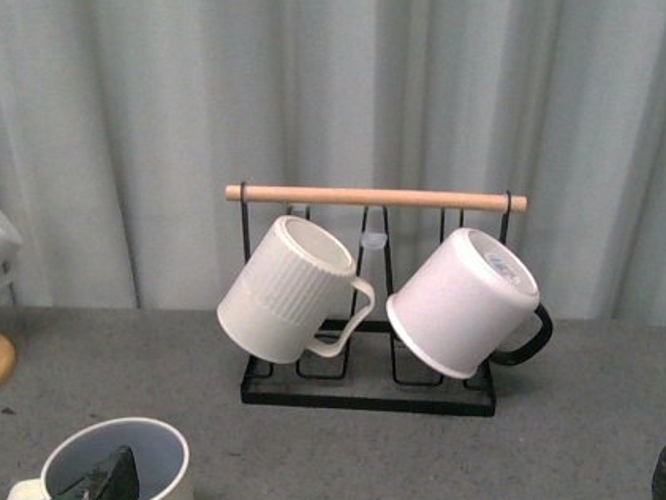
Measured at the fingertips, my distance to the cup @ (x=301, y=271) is 382 mm.
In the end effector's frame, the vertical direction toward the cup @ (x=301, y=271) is down.
